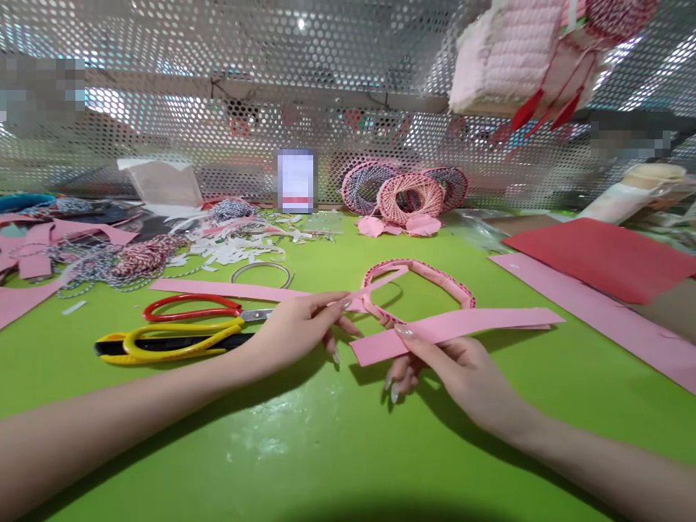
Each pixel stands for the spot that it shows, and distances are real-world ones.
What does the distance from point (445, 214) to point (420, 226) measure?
130mm

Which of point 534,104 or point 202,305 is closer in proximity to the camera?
point 202,305

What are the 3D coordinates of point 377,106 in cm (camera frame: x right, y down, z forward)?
(4.9, -35.0, 39.3)

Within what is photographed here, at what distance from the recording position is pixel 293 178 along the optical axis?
0.500 meters

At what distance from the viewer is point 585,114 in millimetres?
458

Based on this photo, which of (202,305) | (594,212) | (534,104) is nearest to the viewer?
(202,305)

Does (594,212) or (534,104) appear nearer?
(534,104)

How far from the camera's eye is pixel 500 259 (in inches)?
17.79

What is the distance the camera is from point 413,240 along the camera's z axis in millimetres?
480

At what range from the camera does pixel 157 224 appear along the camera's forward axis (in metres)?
0.412

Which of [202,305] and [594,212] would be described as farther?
[594,212]

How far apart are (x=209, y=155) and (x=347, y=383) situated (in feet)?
2.212

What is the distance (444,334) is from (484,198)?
0.687 m

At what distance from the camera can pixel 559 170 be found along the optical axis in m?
0.731

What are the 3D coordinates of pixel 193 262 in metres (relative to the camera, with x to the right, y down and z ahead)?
(-0.241, 0.003, 0.333)

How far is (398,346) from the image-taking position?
207 millimetres

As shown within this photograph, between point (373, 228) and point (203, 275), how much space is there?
1.076ft

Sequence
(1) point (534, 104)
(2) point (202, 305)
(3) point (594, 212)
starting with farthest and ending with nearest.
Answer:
(3) point (594, 212), (1) point (534, 104), (2) point (202, 305)

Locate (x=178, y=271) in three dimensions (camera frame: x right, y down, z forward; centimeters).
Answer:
(-25.1, 2.0, 31.3)

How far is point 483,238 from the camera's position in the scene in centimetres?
50.7

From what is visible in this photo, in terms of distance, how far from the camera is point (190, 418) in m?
0.161

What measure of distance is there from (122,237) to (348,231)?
404 millimetres

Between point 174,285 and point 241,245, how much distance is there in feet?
0.436
